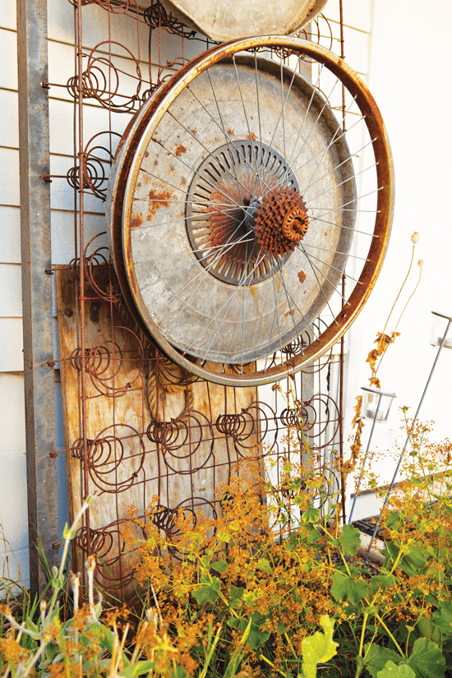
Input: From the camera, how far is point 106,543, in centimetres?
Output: 131.2cm
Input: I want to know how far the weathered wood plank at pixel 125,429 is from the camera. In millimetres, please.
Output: 1361mm
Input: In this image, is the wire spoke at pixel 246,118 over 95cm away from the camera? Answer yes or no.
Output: yes
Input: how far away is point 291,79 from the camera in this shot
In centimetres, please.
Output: 138.5cm
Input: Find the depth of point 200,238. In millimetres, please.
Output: 1305mm
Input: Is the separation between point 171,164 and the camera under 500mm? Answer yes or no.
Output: no
